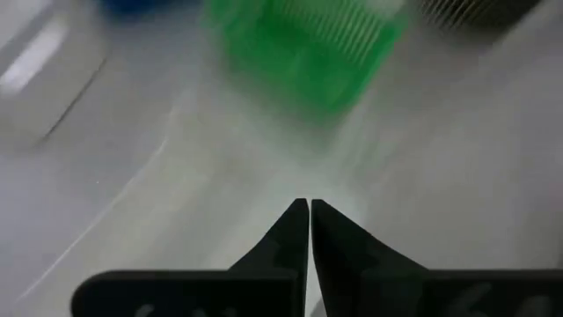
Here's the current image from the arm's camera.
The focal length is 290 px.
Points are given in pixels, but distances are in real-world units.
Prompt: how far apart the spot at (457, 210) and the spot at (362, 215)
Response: 3.6 inches.

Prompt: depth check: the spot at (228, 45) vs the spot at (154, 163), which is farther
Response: The spot at (228, 45).

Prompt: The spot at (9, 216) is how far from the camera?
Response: 8.9 inches.

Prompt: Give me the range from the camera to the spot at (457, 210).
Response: 10.2 inches.

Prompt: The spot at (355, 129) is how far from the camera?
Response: 10.8 inches.

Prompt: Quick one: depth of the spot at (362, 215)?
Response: 9.9 inches.

